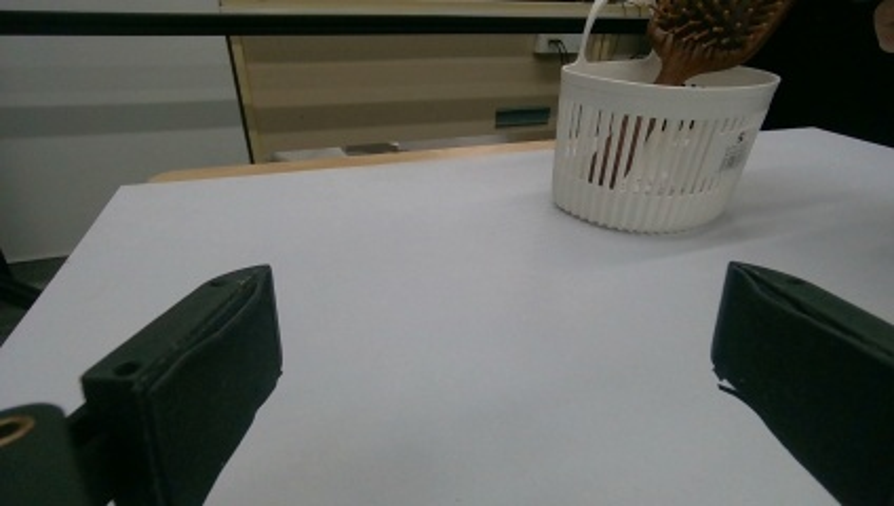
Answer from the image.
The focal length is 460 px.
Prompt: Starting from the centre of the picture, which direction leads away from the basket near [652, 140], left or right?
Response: Left.

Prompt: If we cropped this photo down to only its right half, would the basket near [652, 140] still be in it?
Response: Yes.

